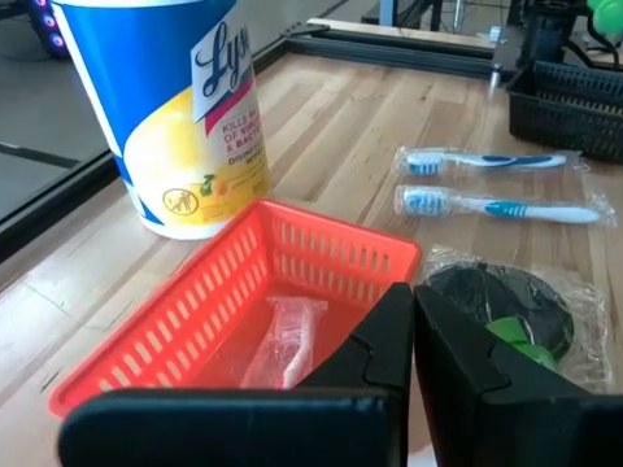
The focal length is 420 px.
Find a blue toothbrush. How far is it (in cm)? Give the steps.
Position in the image: (435, 201)
Endpoints: (398, 199), (598, 213)
Apparent size = sqrt((598 - 398)**2 + (213 - 199)**2) = 200 px
Real size ~ 16.7 cm
Distance = focal length * real size / apparent size = 420 * 16.7 / 200 = 35.1 cm
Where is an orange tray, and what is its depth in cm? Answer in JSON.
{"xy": [287, 252], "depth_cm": 27.6}
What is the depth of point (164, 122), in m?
0.25
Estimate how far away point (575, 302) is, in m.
0.28
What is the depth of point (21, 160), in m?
2.04
